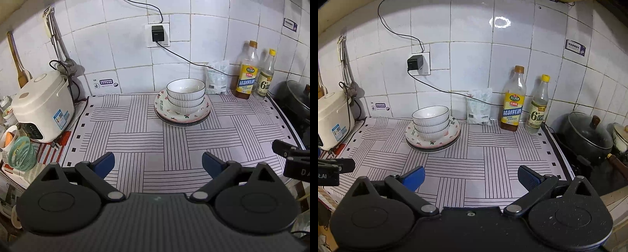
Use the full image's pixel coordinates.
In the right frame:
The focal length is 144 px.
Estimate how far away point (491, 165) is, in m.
0.444
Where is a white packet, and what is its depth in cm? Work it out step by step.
Position in the image: (479, 108)
Endpoints: (466, 106), (491, 106)
Size in the image = 491 - 466 = 25 px
Real size: about 9.6 cm
Distance from the camera = focal length * real size / size in the image = 144 * 9.6 / 25 = 55.3 cm
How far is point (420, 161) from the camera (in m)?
0.444
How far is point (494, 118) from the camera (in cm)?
64.4
